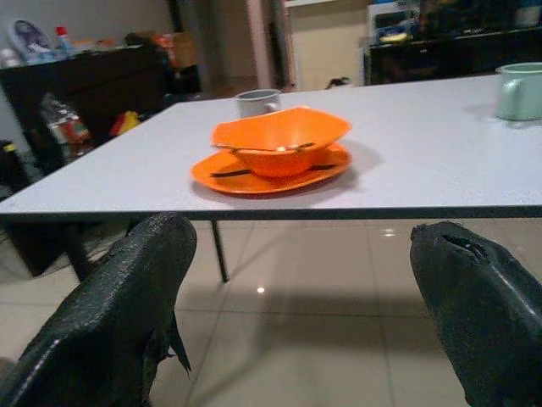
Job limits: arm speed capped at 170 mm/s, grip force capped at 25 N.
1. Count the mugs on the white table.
two
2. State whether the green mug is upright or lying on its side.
upright
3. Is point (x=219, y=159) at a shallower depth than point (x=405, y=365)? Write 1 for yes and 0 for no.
1
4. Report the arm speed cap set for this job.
170 mm/s
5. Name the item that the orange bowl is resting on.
an orange plate
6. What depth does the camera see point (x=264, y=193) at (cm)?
I'd estimate 43.0 centimetres.
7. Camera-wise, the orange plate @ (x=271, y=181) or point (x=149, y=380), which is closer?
The closer one is point (x=149, y=380).
